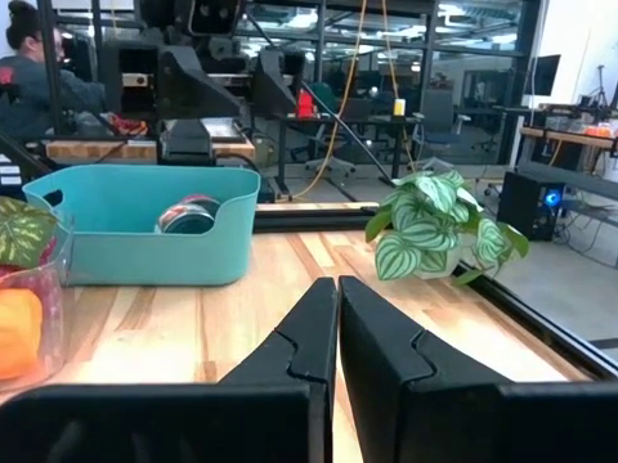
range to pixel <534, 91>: 3.9 m.
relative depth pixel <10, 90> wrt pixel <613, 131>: -1.5 m.
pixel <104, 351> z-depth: 0.4 m.
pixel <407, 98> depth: 4.8 m.
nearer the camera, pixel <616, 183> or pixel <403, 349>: Pixel <403, 349>.
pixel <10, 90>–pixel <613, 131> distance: 3.8 m.
